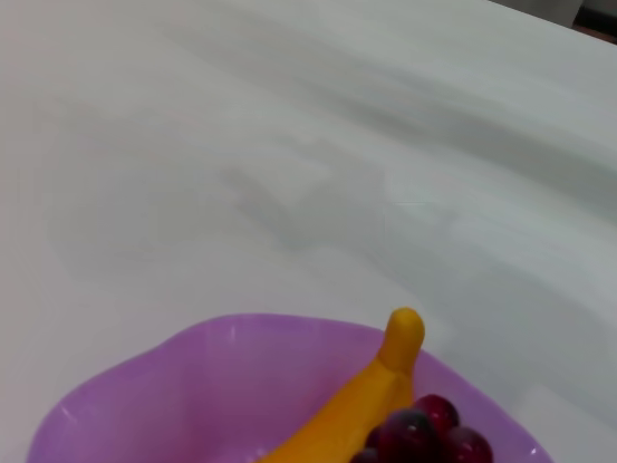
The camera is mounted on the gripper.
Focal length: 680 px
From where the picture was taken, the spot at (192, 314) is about 410 mm away.
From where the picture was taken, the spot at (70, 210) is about 452 mm away.
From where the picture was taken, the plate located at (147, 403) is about 342 mm away.
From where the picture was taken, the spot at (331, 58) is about 612 mm away.
